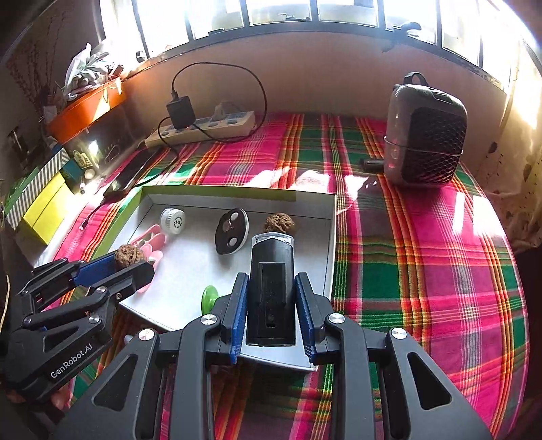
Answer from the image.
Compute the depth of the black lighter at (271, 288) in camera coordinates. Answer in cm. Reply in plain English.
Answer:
Looking through the camera, the black lighter at (271, 288) is about 10.4cm away.
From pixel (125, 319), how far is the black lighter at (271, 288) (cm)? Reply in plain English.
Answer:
distance from pixel (125, 319) to the black lighter at (271, 288) is roughly 16.7cm
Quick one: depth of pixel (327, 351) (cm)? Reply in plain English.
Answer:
From the lens, pixel (327, 351) is about 6.4cm away.
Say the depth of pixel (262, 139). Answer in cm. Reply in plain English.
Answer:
Looking through the camera, pixel (262, 139) is about 34.0cm away.
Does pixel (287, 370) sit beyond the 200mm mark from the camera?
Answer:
No.
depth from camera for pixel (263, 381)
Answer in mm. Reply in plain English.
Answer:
From where the picture was taken, pixel (263, 381) is about 121mm away.
